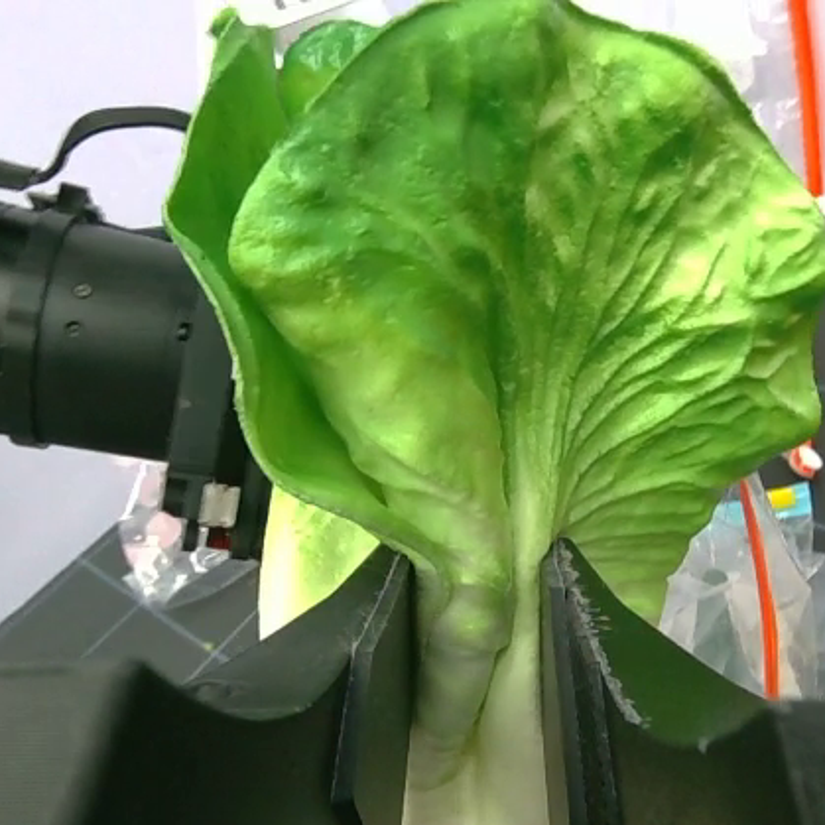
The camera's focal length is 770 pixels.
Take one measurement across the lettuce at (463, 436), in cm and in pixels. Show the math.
Real span ≈ 9.2 cm
Opposite edges: (276, 486), (810, 346)
Span in the image = √((810 − 276)² + (486 − 346)²) = 552 px
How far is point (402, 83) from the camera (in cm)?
9.9
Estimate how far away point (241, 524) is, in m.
0.18
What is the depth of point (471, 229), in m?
0.11
